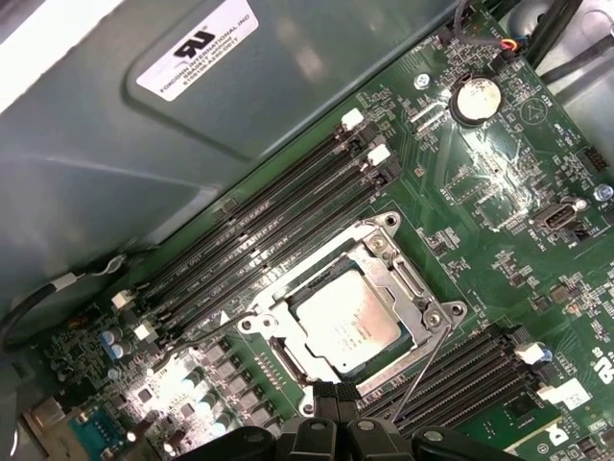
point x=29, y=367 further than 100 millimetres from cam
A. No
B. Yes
B

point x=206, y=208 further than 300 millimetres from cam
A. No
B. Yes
A

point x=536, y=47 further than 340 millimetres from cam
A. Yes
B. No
B

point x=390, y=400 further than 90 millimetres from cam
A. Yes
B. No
A

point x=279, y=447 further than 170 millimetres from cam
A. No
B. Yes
A

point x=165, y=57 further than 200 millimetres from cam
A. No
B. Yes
A

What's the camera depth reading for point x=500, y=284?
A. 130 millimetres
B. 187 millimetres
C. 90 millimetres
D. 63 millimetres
B

